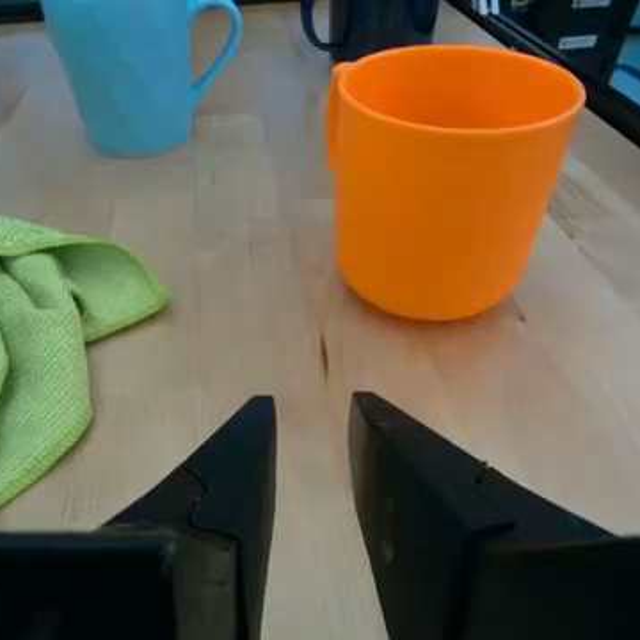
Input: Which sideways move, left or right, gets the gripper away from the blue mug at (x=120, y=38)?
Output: right
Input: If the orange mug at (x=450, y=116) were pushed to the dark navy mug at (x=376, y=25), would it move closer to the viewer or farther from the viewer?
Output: farther
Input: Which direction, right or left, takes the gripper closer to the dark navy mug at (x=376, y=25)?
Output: right
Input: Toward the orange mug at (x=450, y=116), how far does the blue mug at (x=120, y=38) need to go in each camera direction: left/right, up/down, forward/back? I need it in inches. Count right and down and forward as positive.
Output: (6.3, 2.8, -3.0)
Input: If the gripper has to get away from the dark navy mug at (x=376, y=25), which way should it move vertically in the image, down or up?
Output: down
